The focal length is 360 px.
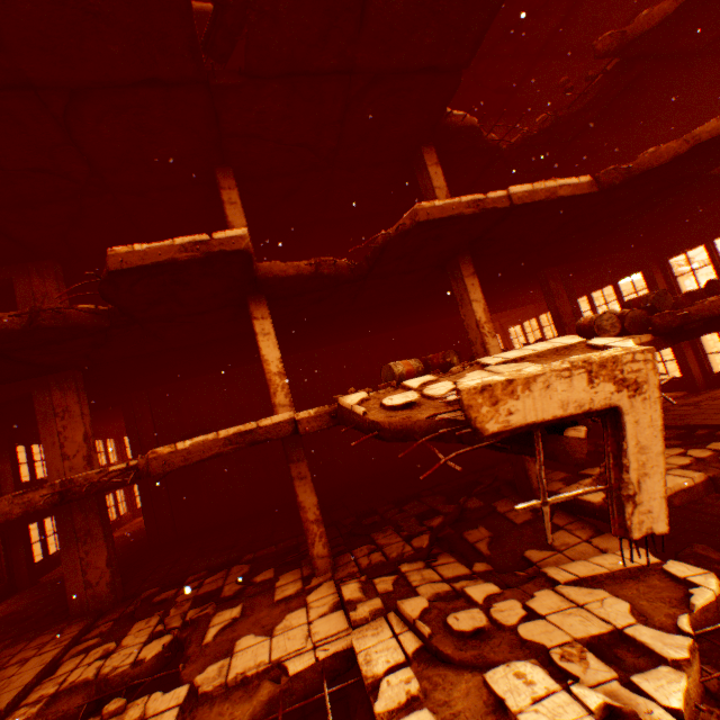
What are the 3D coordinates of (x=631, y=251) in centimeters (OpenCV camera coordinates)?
(1025, -409, 1358)

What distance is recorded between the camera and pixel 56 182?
23.2 ft

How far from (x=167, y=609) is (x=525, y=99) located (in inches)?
722

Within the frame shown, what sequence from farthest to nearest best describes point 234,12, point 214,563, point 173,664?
point 173,664
point 214,563
point 234,12

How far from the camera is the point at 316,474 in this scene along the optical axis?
1462 cm

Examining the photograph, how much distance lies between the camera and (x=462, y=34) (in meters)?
6.45

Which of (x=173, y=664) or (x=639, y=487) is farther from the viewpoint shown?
(x=173, y=664)

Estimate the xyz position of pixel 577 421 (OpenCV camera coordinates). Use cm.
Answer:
(206, 58, 341)

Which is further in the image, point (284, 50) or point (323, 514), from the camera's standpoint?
point (323, 514)

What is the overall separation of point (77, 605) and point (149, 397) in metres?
7.19

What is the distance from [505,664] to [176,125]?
9.41 m

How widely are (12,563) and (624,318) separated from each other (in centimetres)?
1938

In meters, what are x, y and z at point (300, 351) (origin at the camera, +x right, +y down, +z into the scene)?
(-2.48, -0.35, 15.09)

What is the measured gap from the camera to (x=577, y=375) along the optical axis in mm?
2939

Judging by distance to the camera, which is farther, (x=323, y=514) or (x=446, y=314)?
(x=446, y=314)

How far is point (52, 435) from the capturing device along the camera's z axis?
8.73 metres

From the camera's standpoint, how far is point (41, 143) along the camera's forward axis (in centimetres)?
618

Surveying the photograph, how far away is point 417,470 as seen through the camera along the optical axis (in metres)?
13.1

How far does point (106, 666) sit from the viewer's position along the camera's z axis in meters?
5.83

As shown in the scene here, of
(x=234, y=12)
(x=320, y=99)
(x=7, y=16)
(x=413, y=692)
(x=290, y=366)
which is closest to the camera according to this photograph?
(x=413, y=692)

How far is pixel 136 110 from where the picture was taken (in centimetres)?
620

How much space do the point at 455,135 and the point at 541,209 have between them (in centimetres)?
332

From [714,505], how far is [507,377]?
13241 mm
